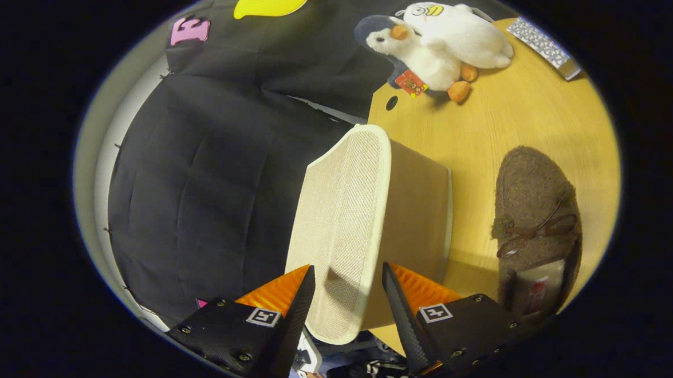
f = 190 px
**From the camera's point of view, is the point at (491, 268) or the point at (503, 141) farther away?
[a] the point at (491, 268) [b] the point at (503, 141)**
b

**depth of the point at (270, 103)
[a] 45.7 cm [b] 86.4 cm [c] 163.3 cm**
b

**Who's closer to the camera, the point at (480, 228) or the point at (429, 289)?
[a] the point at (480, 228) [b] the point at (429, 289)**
b

